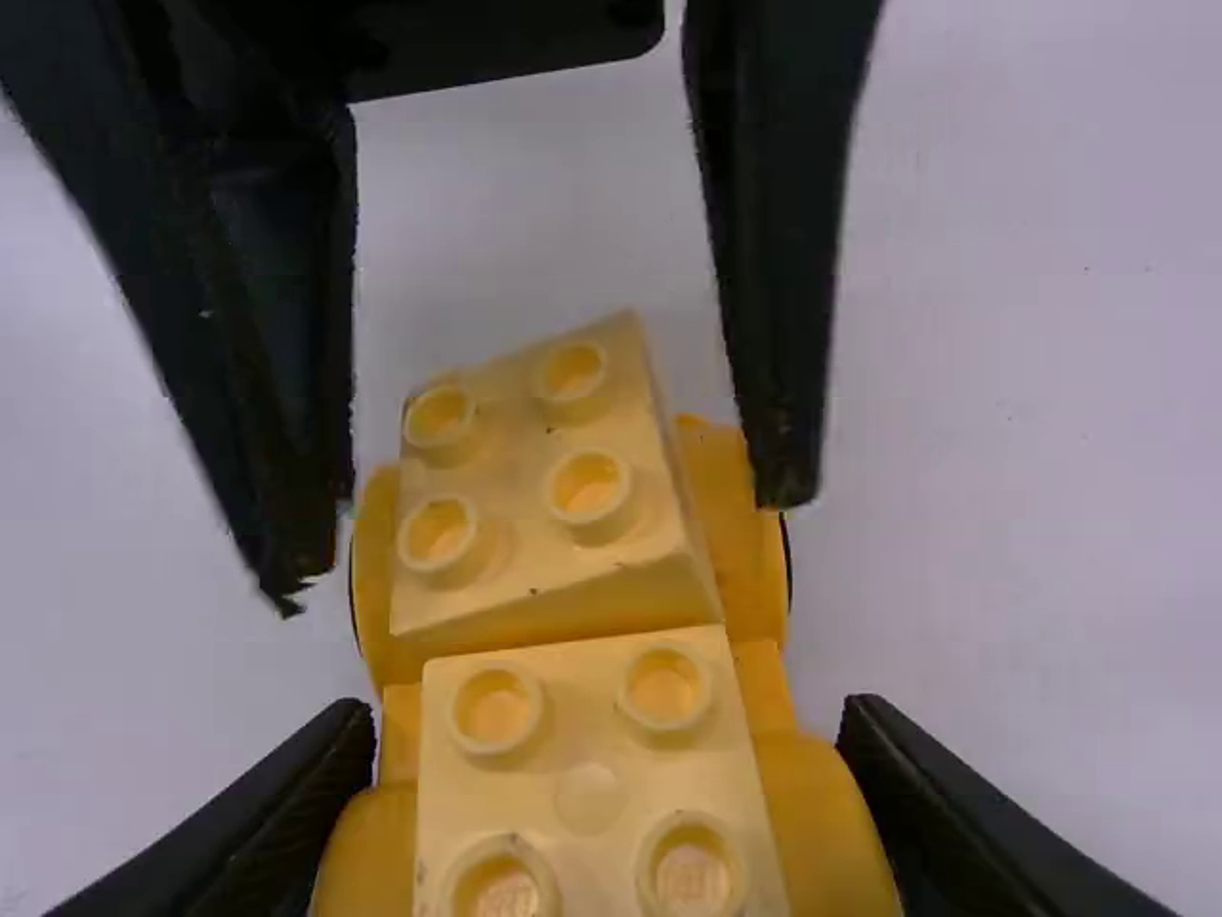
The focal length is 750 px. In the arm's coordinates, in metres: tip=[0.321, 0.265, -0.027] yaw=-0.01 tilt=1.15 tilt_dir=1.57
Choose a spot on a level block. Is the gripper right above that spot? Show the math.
Level block: pixel (594, 767)
Going straight down, the gripper lands at: (618, 742)
Gap right in the image ≈ -0.002 m
Gap up in the image ≈ -0.012 m
Image right, in the arm's axes = (cos(yaw), sin(yaw)) = (cos(-0.01), sin(-0.01)) = (1.000, -0.010)
Image up, in the arm's axes = (-sin(yaw), cos(yaw)) = (0.010, 1.000)
Move = gap right * image right + gap up * image up = -0.002 * (1.000, -0.010) + (-0.012) * (0.010, 1.000) = (-0.002, -0.012) m
Goal = tip + move = (0.321, 0.265) + (-0.002, -0.012) = (0.319, 0.253) m
Distance to move = sqrt((-0.002)^2 + (-0.012)^2) = 0.012 m
Lined up (within 0.02 m)? 0.012 < 0.02, so yes
